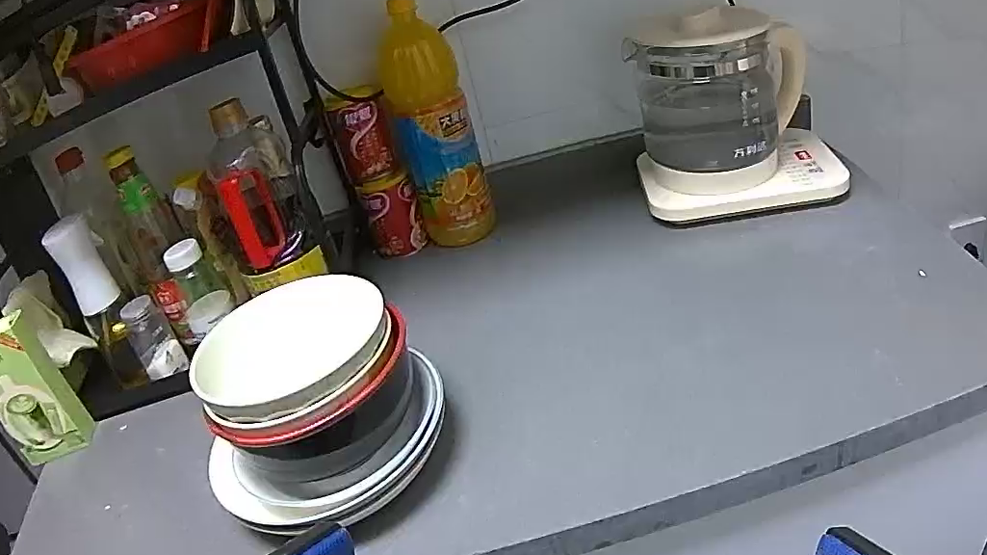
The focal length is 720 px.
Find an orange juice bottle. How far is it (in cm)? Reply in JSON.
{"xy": [419, 75], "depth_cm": 61.6}
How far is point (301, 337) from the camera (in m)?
0.48
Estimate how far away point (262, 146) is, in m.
0.56
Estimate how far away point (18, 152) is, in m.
0.49
